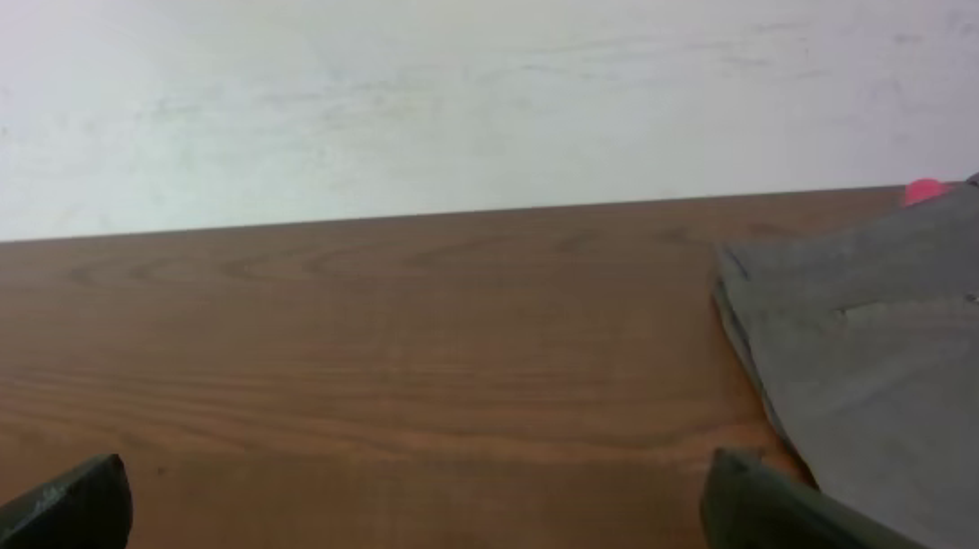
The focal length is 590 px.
gripper advance to level with the grey cloth located at <854, 305> = 24.9 centimetres.
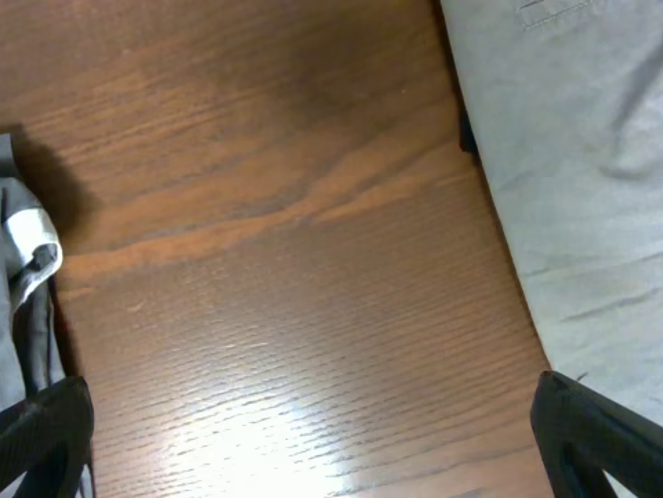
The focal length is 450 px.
gripper advance to level with the pale grey cloth located at <608, 82> = 17.1 centimetres.
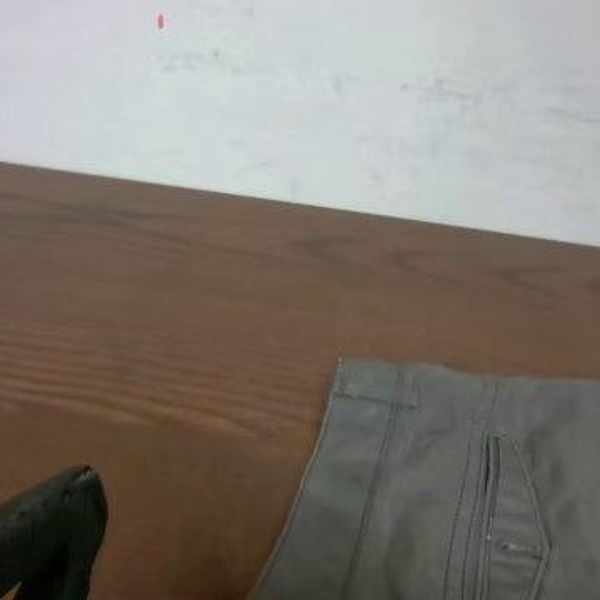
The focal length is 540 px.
gripper advance to level with the grey cloth located at <454, 509> = 14.6 centimetres.
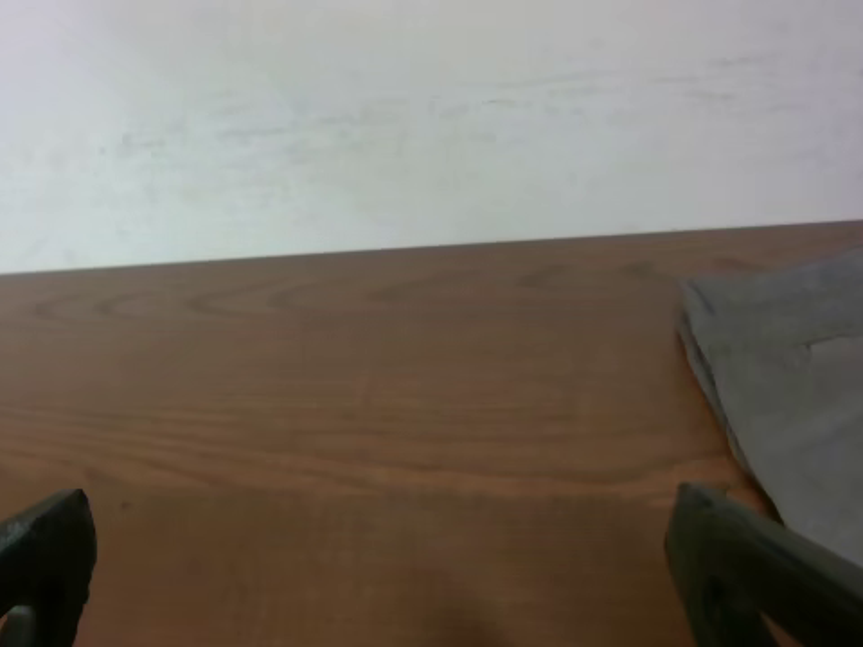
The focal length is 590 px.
gripper advance to level with the grey cloth located at <818, 340> = 24.6 centimetres.
